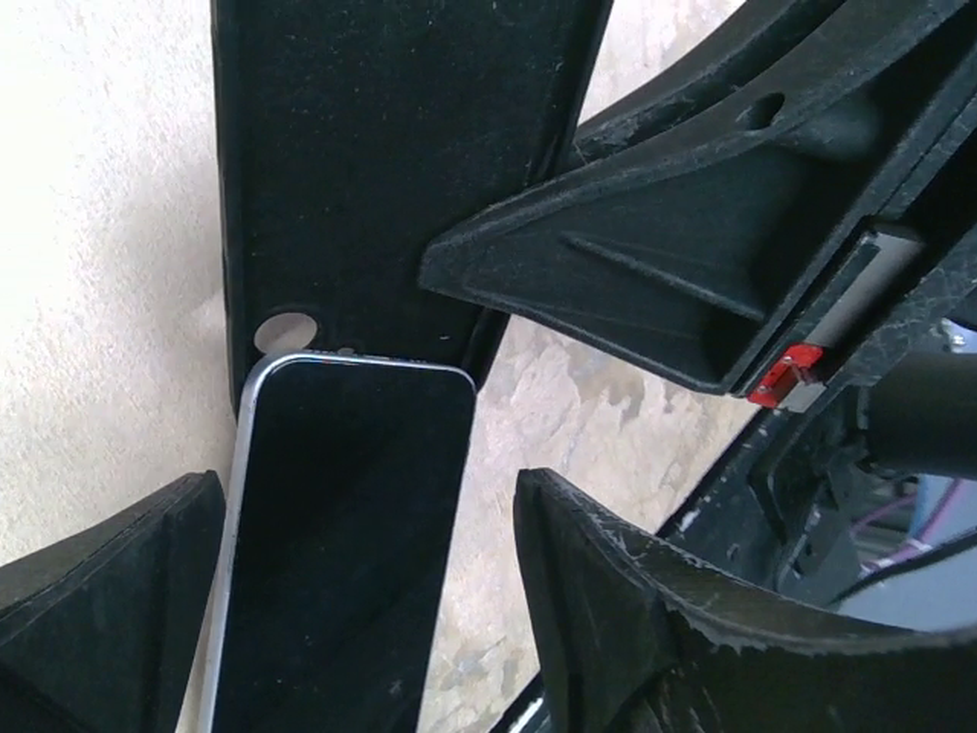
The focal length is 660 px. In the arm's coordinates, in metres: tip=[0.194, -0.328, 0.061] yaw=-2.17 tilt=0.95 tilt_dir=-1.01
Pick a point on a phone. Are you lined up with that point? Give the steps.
Phone: at (353, 420)
Where the gripper would land if lowered vertically: (319, 467)
Offset right in the image ~ 0.010 m
Offset up in the image ~ 0.013 m
Image right, in the arm's axes = (cos(yaw), sin(yaw)) = (cos(-2.17), sin(-2.17)) = (-0.564, -0.826)
Image up, in the arm's axes = (-sin(yaw), cos(yaw)) = (0.826, -0.564)
Move = offset right * image right + offset up * image up = 0.010 * (-0.564, -0.826) + 0.013 * (0.826, -0.564) = (0.005, -0.016) m
New position = tip + move = (0.194, -0.328) + (0.005, -0.016) = (0.199, -0.344) m
Length of the move = sqrt(0.005**2 + (-0.016)**2) = 0.017 m
Lined up (within 0.02 m)? 0.017 < 0.02, so yes
